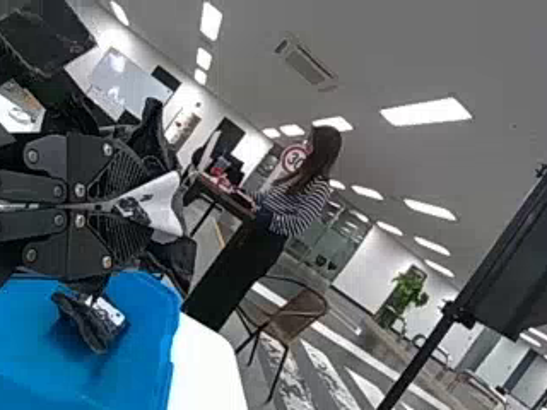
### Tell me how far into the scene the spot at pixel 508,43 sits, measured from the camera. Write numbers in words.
Two hundred forty-seven centimetres

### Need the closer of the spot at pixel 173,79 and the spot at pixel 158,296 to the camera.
The spot at pixel 158,296

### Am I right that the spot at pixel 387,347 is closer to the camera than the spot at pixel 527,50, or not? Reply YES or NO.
NO

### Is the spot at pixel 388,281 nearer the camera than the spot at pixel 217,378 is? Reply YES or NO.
NO

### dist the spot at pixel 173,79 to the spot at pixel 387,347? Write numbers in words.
Five hundred ninety centimetres

